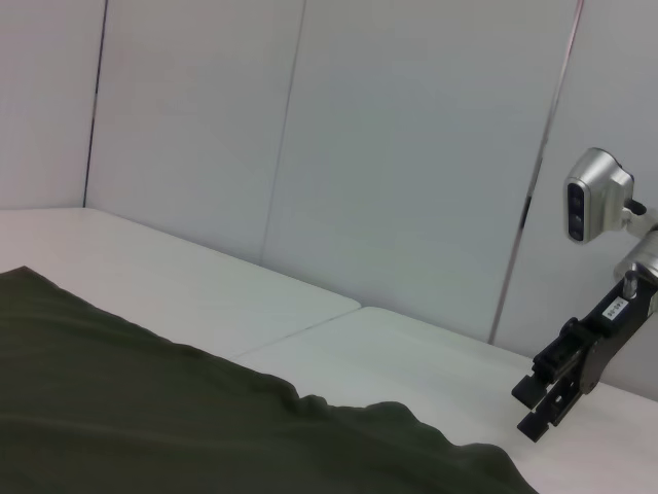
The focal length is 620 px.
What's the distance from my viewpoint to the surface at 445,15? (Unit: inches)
31.3
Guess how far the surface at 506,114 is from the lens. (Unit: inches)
30.2
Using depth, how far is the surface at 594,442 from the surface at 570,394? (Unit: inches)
2.9
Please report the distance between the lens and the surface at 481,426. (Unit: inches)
21.9
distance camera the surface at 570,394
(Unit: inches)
21.0
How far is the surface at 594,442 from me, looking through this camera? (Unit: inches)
22.5
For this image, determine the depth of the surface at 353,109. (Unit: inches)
34.0
